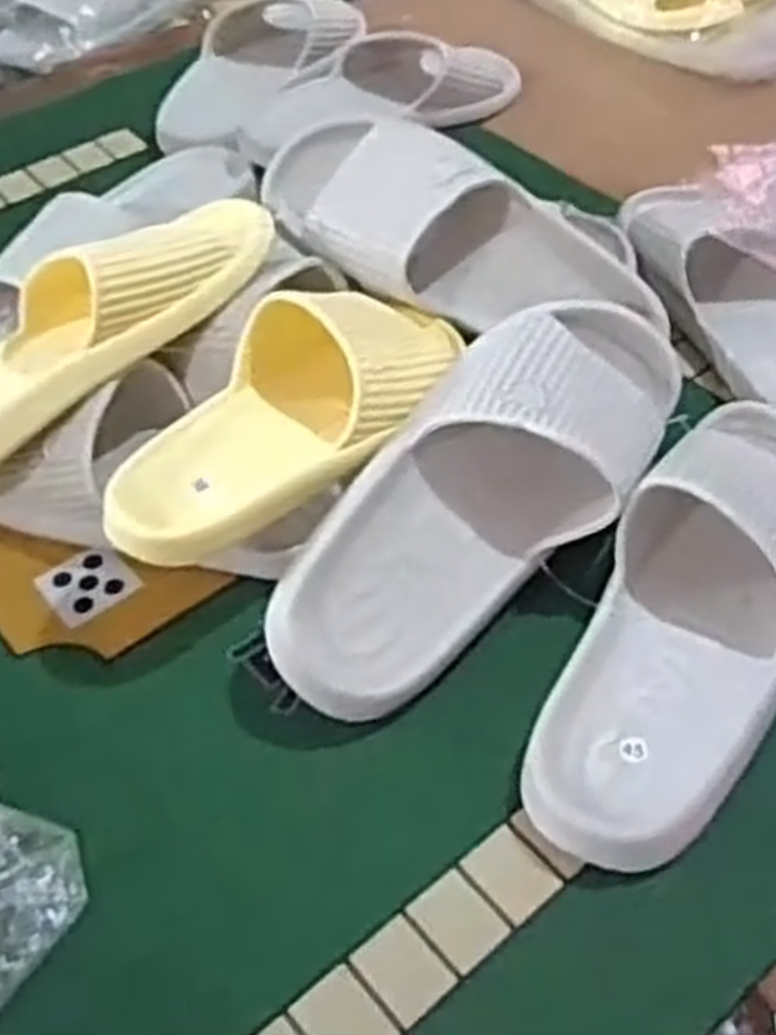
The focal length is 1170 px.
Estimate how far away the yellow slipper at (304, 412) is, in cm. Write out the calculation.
Edge pixels: (375, 298), (147, 566)
True size across the view ≈ 19.0 cm
Size in the image = √((375 - 147)² + (566 - 298)²) = 352 px
Depth = focal length × true size / size in the image = 1170 × 19.0 / 352 = 63.2 cm
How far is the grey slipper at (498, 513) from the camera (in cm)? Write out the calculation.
Edge pixels: (643, 319), (307, 709)
True size across the view ≈ 27.6 cm
Size in the image = √((643 - 307)² + (709 - 319)²) = 515 px
Depth = focal length × true size / size in the image = 1170 × 27.6 / 515 = 62.7 cm
